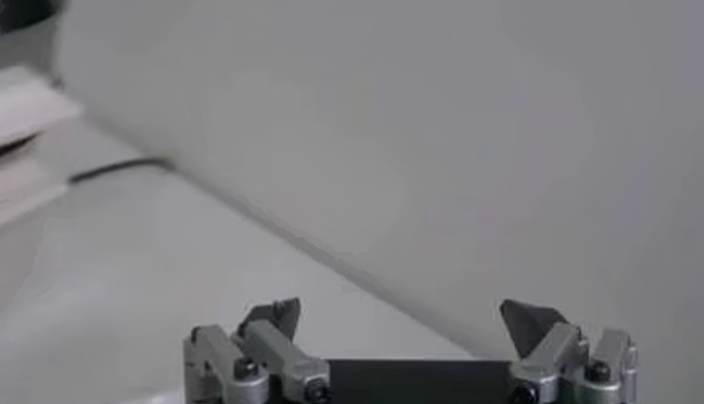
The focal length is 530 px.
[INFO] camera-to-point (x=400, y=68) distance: 0.435 metres
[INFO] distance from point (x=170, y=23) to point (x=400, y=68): 0.249 metres
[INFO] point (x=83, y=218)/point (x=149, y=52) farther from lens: point (x=149, y=52)
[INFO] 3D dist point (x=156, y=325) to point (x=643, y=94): 0.399 metres
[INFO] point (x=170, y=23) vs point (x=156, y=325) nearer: point (x=156, y=325)
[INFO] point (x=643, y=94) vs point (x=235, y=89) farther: point (x=235, y=89)
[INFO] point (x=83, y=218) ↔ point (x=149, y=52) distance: 0.194 metres
